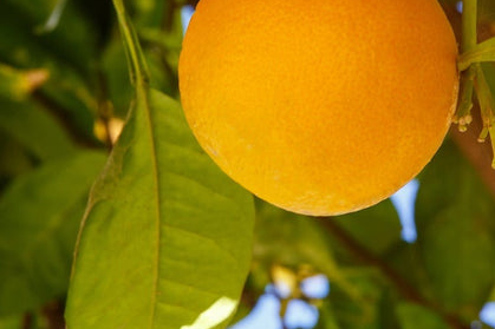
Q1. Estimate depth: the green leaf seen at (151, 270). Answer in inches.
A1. About 20.6 in.

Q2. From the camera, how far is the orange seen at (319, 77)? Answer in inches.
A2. About 18.1 in.

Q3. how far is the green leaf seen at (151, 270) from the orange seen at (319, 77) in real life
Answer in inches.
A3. About 3.6 in.

